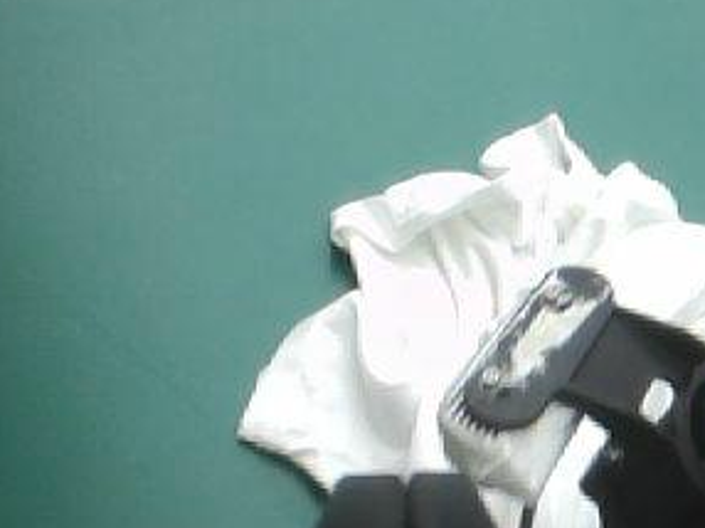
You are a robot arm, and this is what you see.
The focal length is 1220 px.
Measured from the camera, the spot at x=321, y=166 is 63.1 cm away.
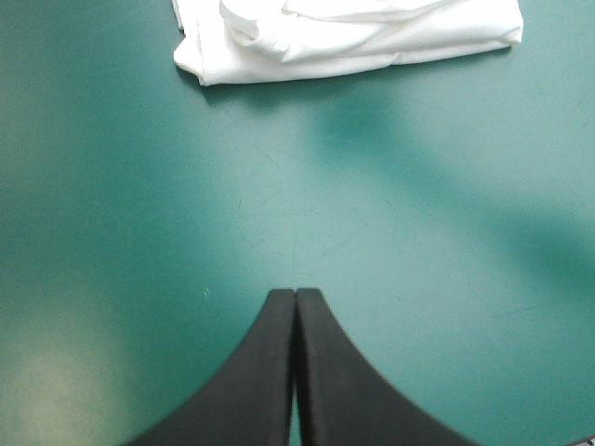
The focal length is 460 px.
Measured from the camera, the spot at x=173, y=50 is 36.7 cm away.
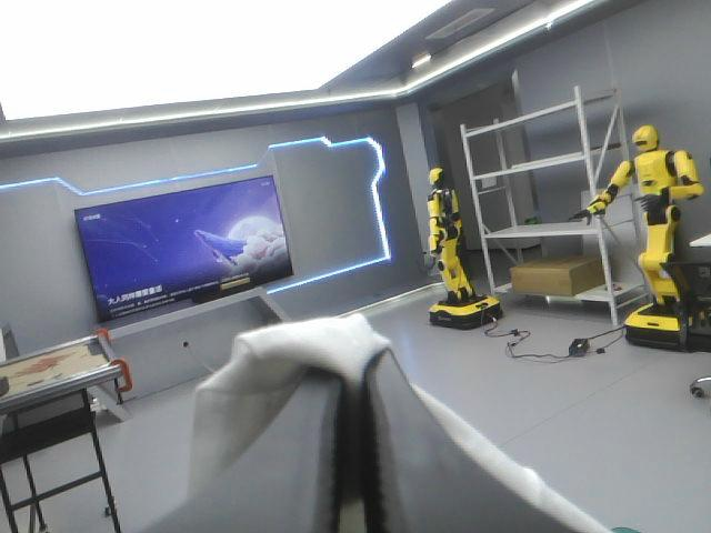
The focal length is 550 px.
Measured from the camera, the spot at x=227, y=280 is 365.6 cm away.
